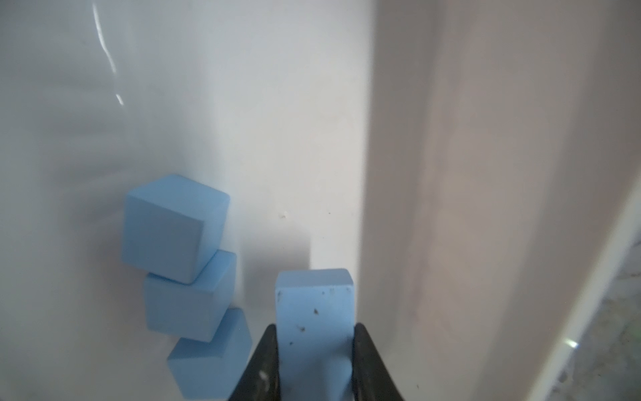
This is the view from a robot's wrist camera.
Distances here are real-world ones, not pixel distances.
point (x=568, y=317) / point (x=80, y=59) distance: 17.2 cm
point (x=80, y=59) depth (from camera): 7.9 cm
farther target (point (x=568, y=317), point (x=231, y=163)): point (x=231, y=163)
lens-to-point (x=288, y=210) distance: 11.2 cm
